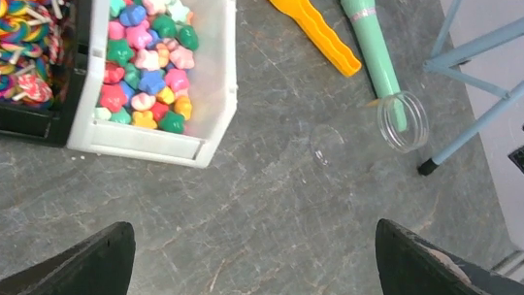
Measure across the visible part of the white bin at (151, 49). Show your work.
Actual size: about 11.8 cm
Endpoints: (91, 41), (234, 62)
Size in pixels = sqrt((234 - 91)^2 + (62 - 41)^2) = 145 px
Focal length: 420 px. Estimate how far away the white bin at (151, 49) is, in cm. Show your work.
Depth = focal length * actual size / size in pixels = 420 * 11.8 / 145 = 34.2 cm
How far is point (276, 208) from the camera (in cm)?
45.7
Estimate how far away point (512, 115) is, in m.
0.76
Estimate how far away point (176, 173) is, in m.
0.39
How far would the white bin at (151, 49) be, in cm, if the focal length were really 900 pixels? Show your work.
Depth = focal length * actual size / size in pixels = 900 * 11.8 / 145 = 73.2 cm
